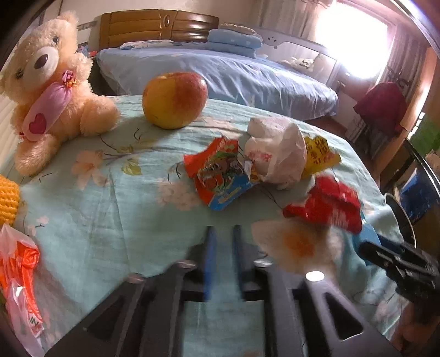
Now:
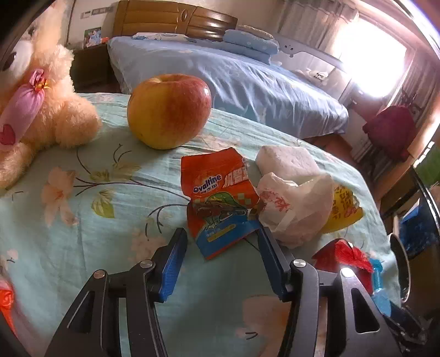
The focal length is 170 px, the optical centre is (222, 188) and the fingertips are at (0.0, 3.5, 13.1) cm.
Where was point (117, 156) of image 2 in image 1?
[137, 135]
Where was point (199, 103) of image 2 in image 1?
[199, 89]
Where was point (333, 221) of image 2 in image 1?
[315, 165]
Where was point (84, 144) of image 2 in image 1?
[106, 131]
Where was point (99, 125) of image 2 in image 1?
[118, 115]
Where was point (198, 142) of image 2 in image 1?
[200, 122]
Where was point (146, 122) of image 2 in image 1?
[160, 106]
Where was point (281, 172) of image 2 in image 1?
[267, 134]
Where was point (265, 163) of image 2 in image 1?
[254, 130]
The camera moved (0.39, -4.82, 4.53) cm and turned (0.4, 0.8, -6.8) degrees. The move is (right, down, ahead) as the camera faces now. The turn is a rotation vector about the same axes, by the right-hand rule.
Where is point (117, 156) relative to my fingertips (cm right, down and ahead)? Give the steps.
Same point in image 1: (137, 135)
Lens distortion: too large to triangulate
Estimated depth ~ 15.4 cm
Right of the camera ~ -11.3 cm
Down from the camera ~ -3.4 cm
Offset = (right, down, depth) - fingertips = (-11.3, -3.4, 15.4) - (0.0, 3.5, 13.1) = (-11.3, -6.9, 2.3) cm
Is that point where the fingertips would close? no
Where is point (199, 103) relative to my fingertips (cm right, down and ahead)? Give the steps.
Same point in image 1: (199, 89)
Lens distortion: too large to triangulate
Estimated depth ~ 14.6 cm
Right of the camera ~ -2.2 cm
Down from the camera ~ -8.1 cm
Offset = (right, down, depth) - fingertips = (-2.2, -8.1, 14.6) - (0.0, 3.5, 13.1) = (-2.2, -11.6, 1.5) cm
Is that point where the fingertips would close? no
